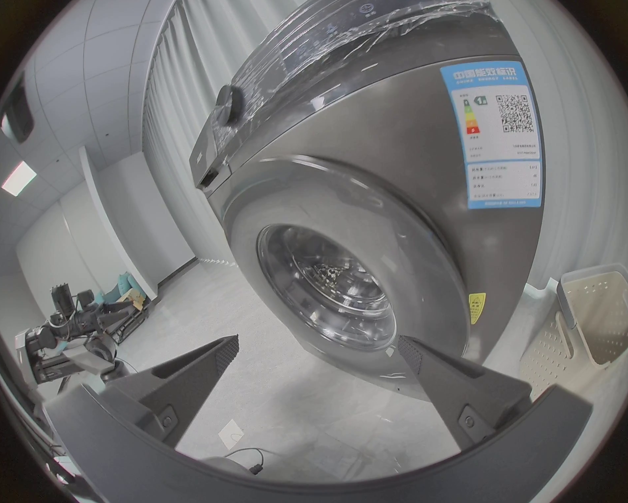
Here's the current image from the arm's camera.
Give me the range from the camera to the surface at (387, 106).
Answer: 0.101 m
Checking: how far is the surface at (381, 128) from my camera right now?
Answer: 0.115 m
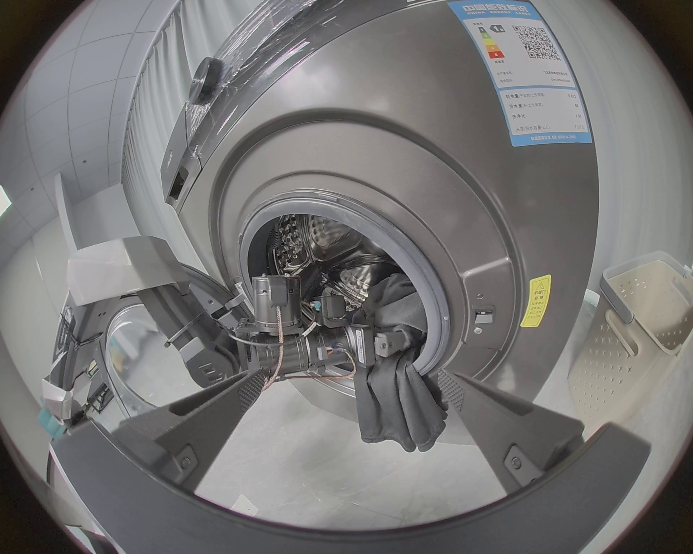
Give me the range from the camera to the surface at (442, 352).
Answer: 0.192 m
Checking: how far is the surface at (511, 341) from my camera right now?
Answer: 0.142 m
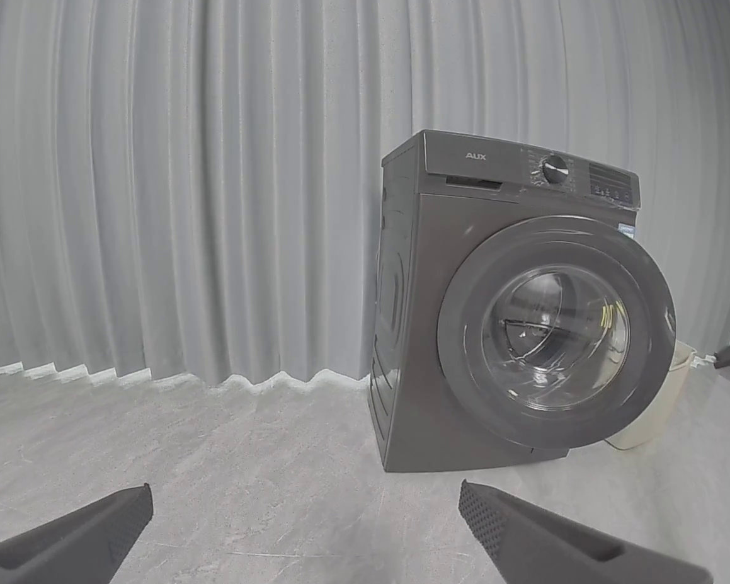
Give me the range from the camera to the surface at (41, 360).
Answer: 1.022 m
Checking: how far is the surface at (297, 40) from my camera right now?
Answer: 0.926 m
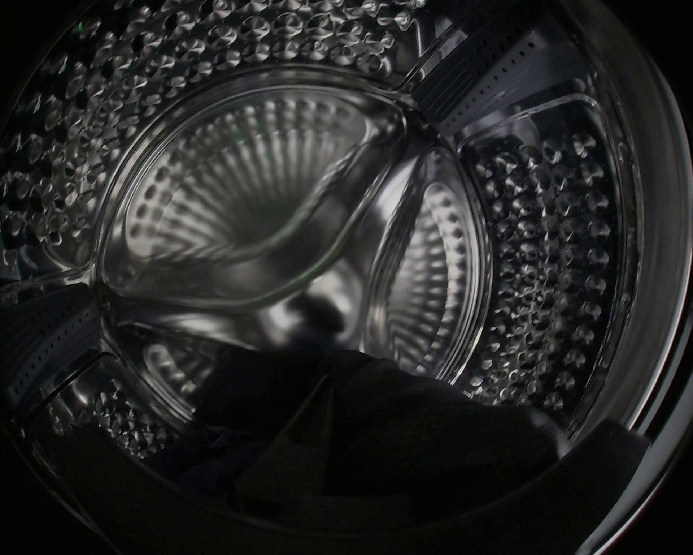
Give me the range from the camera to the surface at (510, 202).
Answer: 0.180 m
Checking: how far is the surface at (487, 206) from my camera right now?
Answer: 0.208 m
